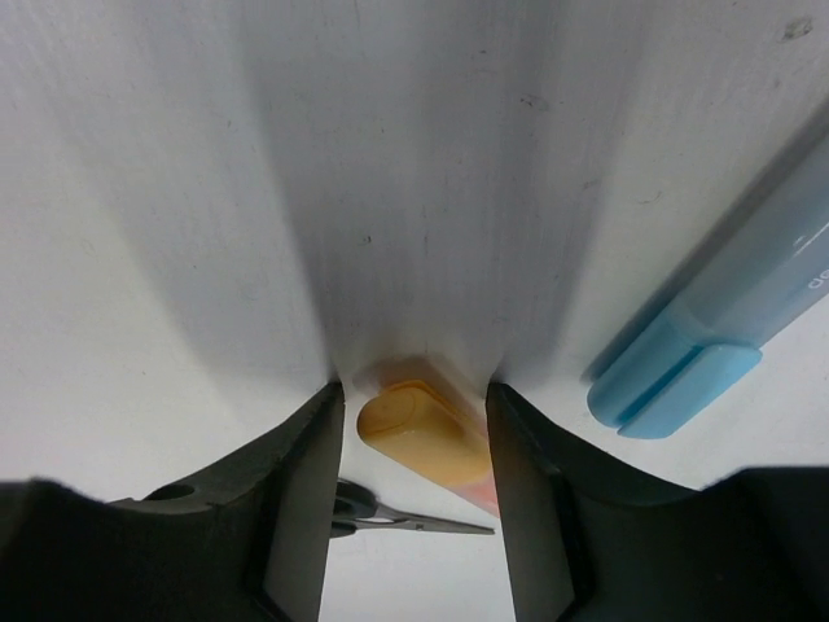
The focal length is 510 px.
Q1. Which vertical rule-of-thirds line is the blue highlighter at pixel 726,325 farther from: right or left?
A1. left

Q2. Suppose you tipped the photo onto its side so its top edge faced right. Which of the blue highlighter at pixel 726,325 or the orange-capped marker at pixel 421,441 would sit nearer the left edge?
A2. the orange-capped marker

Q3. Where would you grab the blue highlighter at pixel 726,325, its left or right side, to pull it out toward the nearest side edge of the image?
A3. right

